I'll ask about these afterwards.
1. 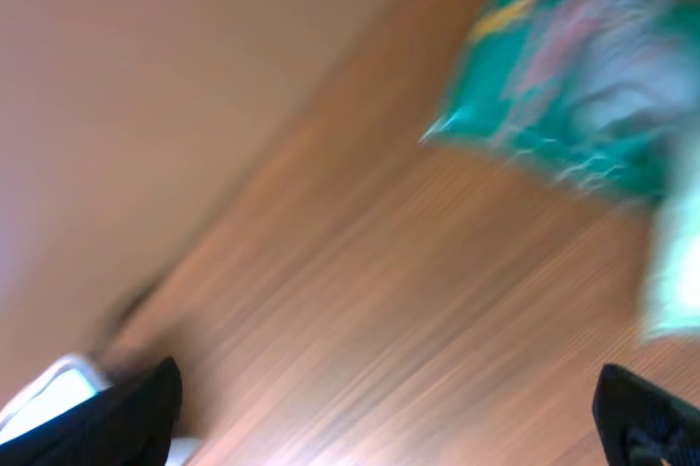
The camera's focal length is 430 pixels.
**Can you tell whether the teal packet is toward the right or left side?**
right

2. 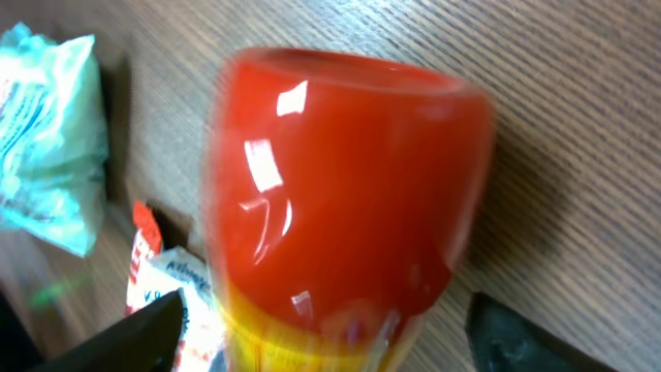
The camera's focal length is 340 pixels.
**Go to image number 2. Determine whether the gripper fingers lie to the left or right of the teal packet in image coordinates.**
right

